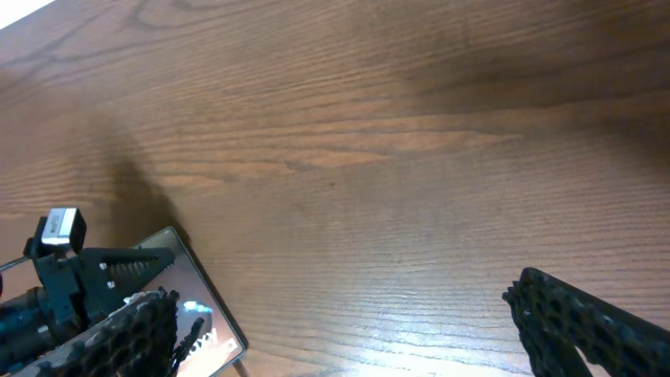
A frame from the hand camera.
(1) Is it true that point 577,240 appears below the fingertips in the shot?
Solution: No.
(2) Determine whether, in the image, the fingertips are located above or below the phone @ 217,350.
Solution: The fingertips appear above the phone @ 217,350 in the image.
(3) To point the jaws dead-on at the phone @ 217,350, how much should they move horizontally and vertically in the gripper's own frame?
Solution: It's 11.4 cm left and 21.4 cm down in the gripper's frame.
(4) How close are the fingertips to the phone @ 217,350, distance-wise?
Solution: Something like 29.3 cm.
